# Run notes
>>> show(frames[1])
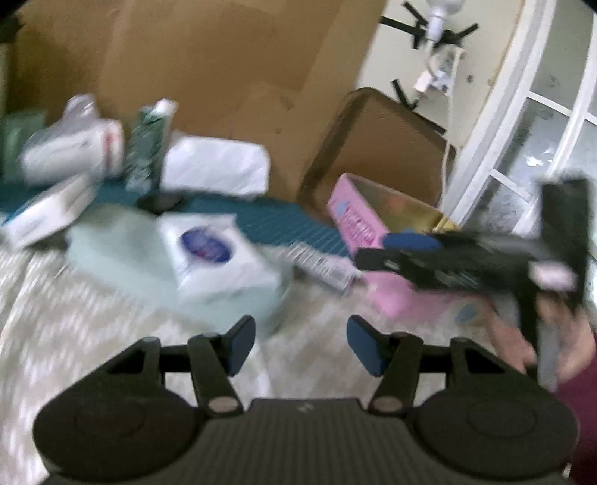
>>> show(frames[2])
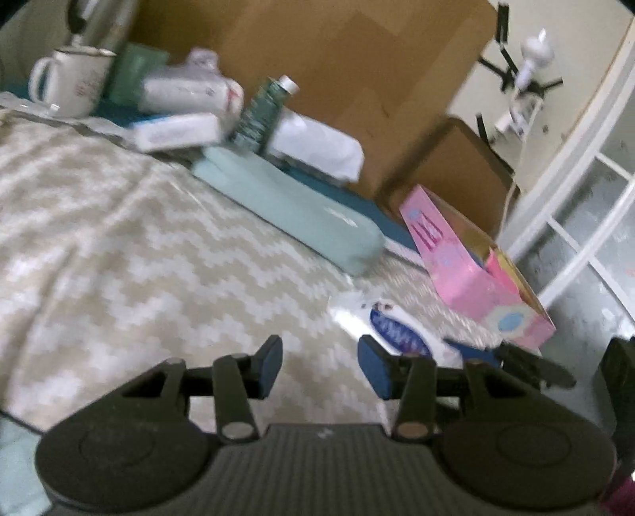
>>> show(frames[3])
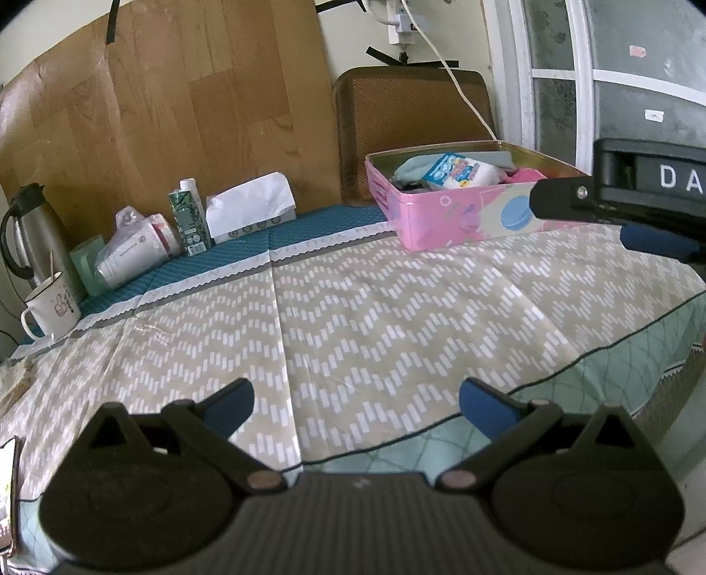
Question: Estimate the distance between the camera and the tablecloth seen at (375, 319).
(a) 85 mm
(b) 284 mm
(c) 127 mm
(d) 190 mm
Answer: b

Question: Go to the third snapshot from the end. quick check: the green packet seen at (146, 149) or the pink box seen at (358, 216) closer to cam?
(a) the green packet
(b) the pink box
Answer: a

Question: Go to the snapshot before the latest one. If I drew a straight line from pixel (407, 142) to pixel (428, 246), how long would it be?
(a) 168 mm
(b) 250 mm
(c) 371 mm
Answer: b

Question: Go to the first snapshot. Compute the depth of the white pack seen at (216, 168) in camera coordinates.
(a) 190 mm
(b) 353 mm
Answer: b

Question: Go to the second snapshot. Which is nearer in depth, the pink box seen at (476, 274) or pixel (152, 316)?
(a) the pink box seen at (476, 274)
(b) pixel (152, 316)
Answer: b

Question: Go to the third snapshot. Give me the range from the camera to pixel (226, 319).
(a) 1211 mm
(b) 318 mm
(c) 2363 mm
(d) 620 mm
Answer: b

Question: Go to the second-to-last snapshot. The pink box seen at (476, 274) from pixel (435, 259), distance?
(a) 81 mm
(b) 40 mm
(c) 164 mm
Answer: a

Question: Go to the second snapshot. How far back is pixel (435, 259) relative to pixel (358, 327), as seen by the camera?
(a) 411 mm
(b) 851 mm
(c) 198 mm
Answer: c

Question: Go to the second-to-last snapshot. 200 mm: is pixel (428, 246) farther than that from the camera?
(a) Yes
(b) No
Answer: a

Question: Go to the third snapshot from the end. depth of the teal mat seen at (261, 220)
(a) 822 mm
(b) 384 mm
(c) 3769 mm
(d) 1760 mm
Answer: b

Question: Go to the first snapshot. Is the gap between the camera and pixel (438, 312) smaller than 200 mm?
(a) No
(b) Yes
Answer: a

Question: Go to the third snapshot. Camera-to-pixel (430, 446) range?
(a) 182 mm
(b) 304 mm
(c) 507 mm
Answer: a

